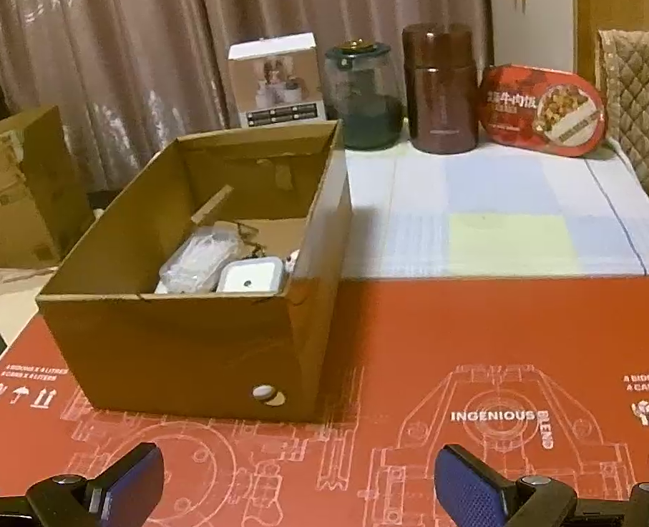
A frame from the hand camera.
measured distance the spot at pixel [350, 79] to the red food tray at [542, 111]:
30 centimetres.
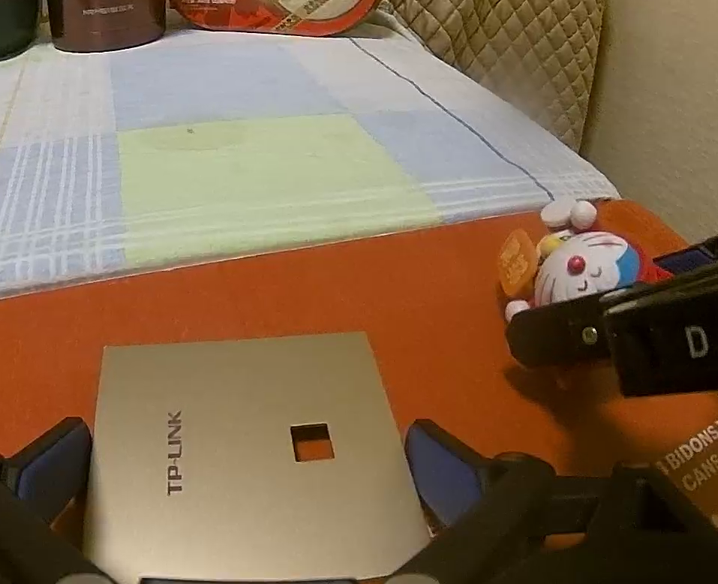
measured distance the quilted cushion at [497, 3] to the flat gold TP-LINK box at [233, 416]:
68 centimetres.
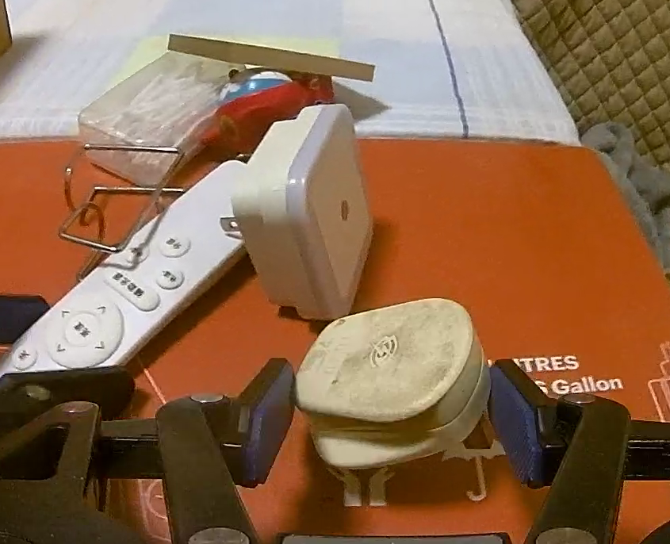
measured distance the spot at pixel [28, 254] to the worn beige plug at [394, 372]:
20 centimetres.
